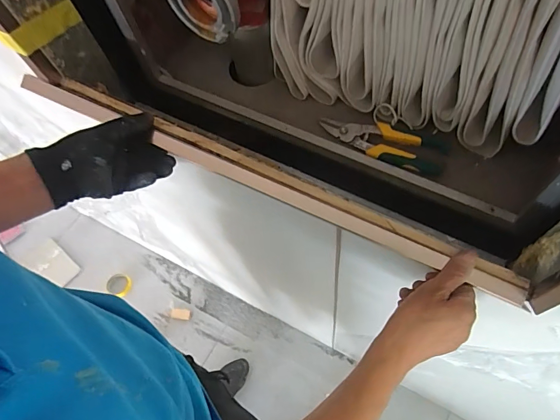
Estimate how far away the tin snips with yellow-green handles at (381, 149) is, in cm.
60.2
